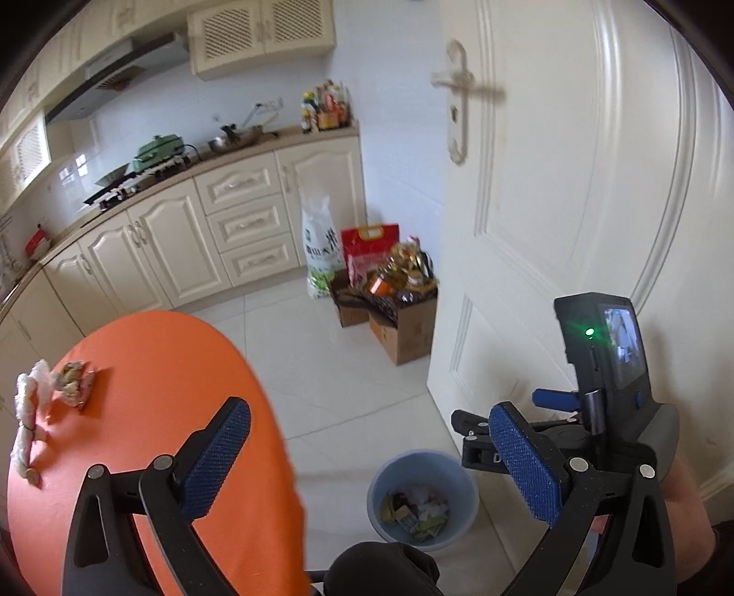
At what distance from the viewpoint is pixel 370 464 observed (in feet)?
2.825

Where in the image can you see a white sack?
(321, 248)

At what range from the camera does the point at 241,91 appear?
1241mm

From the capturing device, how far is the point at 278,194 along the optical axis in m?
1.298

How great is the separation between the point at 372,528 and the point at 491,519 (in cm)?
35.3

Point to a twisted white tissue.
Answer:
[30, 412]

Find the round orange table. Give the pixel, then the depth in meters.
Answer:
(173, 412), 0.222 meters

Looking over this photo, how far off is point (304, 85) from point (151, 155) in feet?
3.329

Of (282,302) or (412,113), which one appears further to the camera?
(282,302)

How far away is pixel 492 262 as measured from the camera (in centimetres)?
46.9

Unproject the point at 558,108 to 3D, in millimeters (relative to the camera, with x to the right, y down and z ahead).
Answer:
(227, -254, 220)

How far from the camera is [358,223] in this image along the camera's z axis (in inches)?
60.69

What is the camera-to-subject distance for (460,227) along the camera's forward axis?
0.531 meters

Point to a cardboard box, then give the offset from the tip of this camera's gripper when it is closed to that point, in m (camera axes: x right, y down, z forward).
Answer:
(405, 330), offset (0.132, -0.001, 0.901)

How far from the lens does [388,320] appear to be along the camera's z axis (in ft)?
3.349

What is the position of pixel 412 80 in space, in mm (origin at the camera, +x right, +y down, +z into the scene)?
(135, -740, 664)

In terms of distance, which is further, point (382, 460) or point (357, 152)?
point (357, 152)

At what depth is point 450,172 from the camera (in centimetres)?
49.0

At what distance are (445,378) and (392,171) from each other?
2.636 feet

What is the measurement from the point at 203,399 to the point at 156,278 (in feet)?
5.009

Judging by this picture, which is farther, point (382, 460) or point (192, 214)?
point (192, 214)

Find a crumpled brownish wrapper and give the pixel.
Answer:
[73, 382]
